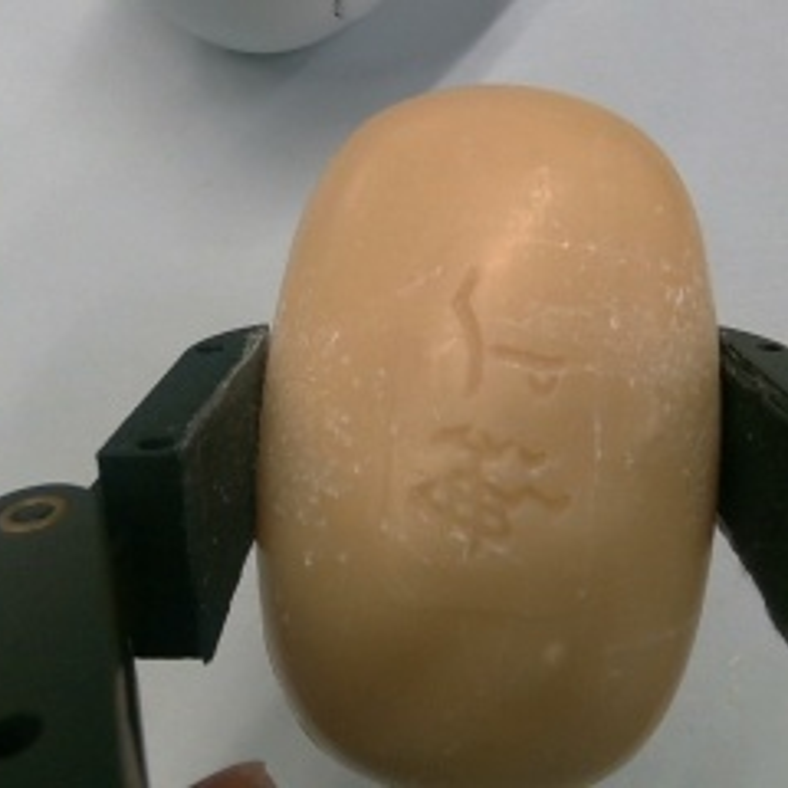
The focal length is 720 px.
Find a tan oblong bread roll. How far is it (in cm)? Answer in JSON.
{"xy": [487, 454], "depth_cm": 7.7}
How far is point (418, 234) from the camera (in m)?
0.084
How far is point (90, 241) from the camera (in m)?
0.188
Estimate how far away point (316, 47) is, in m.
0.201
